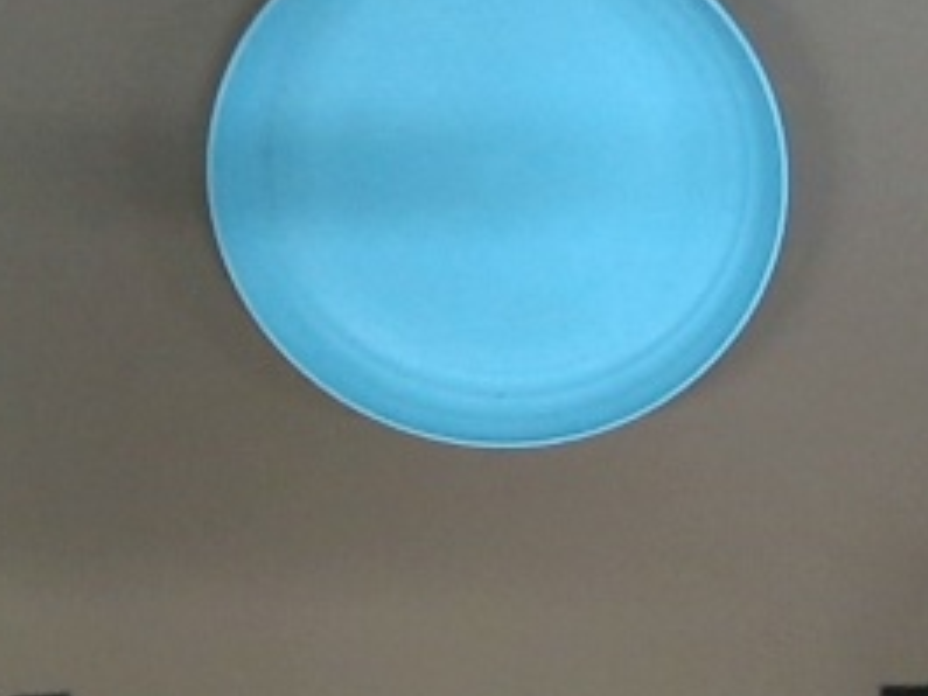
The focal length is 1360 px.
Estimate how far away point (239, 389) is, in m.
0.515
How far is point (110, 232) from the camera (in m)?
0.492
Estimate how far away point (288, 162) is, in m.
0.473
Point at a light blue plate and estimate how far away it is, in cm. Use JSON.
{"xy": [502, 138], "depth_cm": 47.3}
